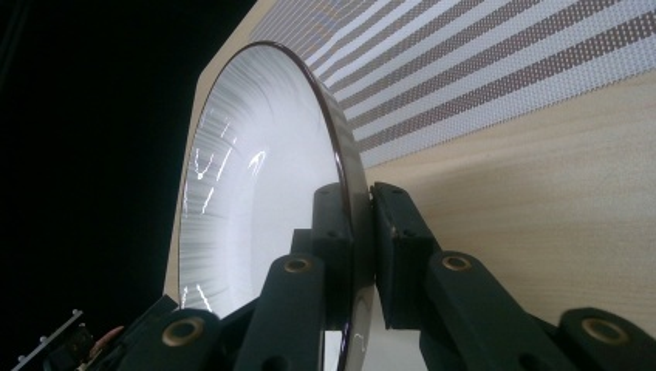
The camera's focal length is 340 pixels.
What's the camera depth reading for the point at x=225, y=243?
215 mm
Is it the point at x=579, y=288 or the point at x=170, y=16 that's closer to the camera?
the point at x=579, y=288
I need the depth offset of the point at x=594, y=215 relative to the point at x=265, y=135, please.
-44 mm
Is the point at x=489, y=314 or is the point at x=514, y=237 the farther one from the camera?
the point at x=514, y=237
